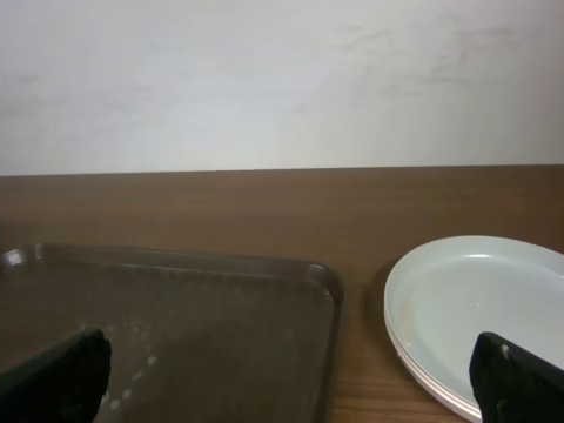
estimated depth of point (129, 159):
0.677 m
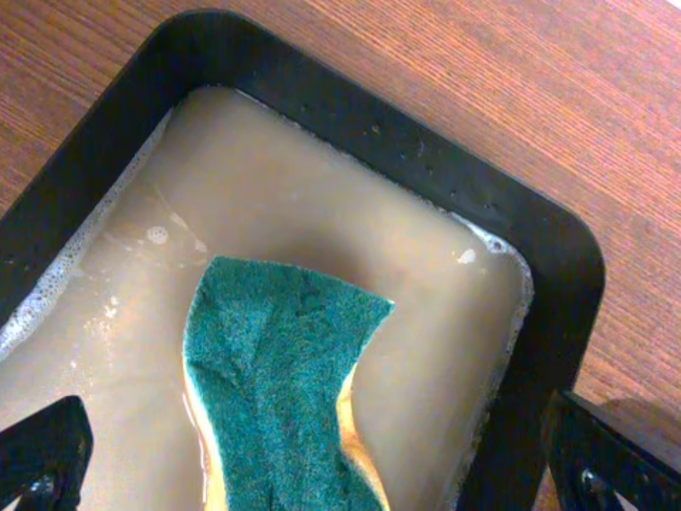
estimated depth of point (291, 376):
0.151 m
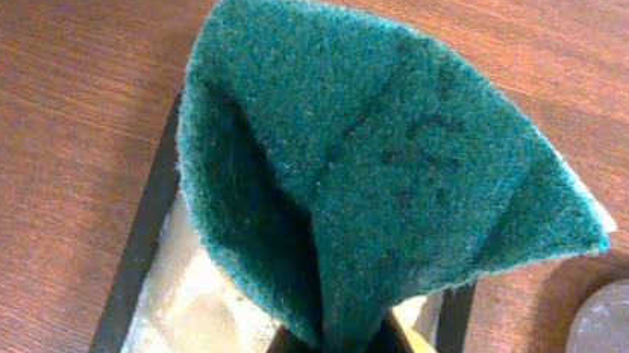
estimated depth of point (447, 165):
0.075 m
